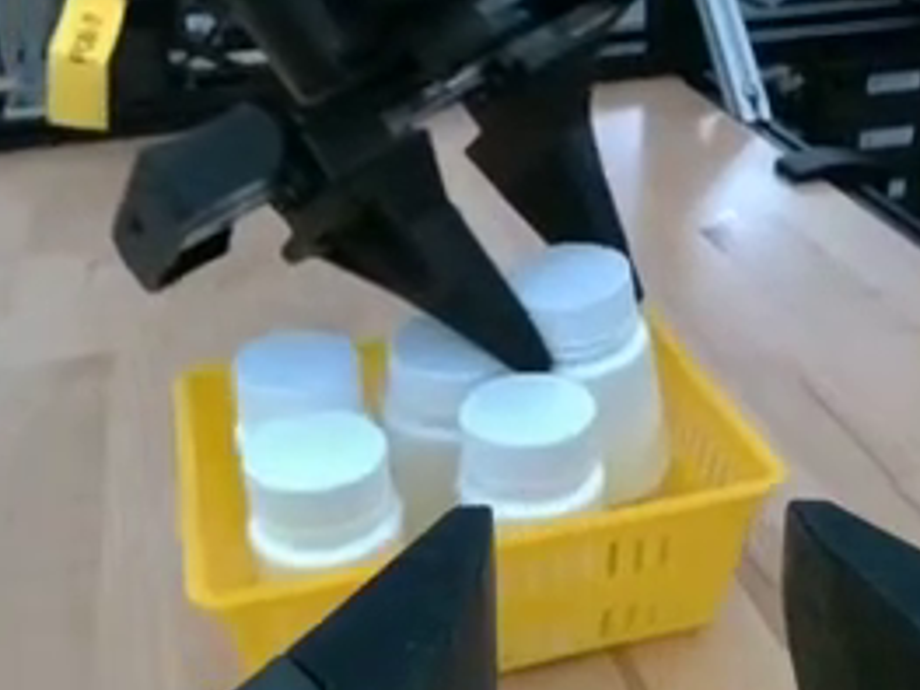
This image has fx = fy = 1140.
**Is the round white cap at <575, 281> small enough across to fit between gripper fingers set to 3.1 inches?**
Yes.

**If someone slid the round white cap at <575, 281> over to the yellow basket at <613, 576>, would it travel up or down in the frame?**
down

